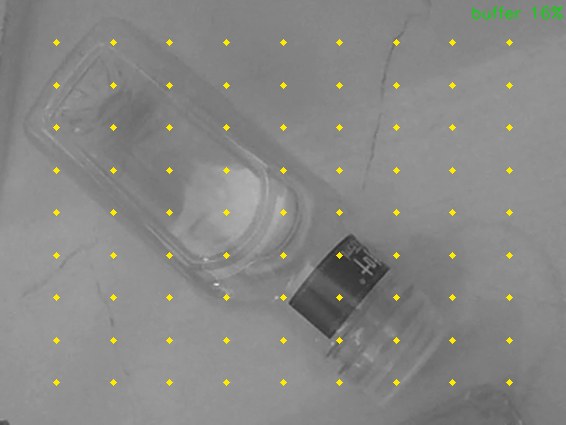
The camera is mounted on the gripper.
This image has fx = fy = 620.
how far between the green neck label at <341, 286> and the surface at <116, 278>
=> 0.113 m
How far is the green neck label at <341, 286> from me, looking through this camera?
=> 0.201 m
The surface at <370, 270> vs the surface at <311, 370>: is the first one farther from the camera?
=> no
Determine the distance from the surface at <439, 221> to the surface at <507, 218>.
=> 0.026 m
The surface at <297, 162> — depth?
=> 0.255 m
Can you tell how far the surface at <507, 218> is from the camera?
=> 0.234 m
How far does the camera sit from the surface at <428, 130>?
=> 0.244 m
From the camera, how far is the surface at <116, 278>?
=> 0.269 m
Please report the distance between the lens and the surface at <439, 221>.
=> 0.240 m
